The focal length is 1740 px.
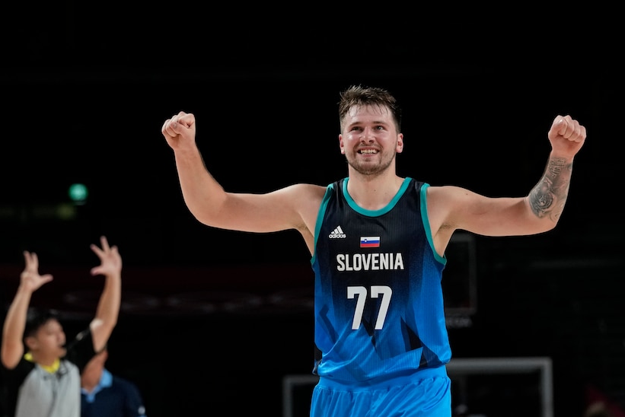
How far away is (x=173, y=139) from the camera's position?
23.0ft

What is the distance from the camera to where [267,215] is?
7.41m

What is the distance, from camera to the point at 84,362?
1419 cm

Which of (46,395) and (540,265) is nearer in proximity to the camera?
(46,395)

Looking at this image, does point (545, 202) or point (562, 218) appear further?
point (562, 218)

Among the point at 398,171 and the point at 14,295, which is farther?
the point at 398,171

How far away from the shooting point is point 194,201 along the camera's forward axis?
23.6 feet

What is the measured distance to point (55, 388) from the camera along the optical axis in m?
13.6

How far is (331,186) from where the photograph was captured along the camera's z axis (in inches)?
295

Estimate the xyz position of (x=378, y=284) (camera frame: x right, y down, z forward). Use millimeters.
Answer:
(270, 311, 7071)

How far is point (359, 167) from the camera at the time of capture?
720 centimetres

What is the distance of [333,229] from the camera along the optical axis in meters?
7.21

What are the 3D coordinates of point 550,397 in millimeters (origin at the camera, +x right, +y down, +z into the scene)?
(2748, 2189, 20102)

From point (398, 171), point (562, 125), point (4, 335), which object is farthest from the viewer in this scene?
point (398, 171)

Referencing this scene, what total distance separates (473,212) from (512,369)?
13.9 meters

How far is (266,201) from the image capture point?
24.3ft

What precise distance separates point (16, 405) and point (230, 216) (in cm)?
693

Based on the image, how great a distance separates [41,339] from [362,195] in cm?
682

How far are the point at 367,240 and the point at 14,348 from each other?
22.7 feet

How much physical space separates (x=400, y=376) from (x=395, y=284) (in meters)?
0.38

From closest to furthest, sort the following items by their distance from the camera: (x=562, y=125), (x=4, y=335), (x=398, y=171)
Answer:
(x=562, y=125) → (x=4, y=335) → (x=398, y=171)

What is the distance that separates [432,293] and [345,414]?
0.63 metres

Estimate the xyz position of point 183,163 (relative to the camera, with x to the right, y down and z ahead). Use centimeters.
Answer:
(-53, -18, 709)
